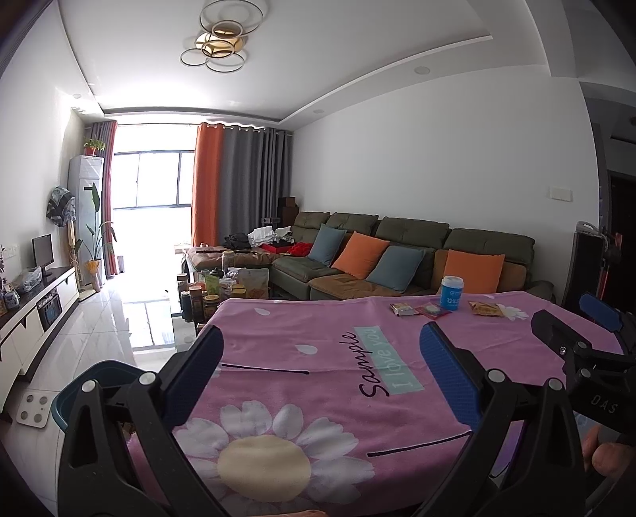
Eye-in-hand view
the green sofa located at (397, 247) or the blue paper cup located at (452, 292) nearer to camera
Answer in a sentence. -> The blue paper cup is the nearer one.
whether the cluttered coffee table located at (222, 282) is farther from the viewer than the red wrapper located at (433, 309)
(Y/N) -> Y
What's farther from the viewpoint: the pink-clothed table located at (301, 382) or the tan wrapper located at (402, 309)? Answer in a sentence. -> It's the tan wrapper.
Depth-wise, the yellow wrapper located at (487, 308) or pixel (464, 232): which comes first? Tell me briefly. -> Closer: the yellow wrapper located at (487, 308)
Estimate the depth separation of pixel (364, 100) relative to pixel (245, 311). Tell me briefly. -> Around 203.2 centimetres deeper.
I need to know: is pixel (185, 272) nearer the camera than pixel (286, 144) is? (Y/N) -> Y
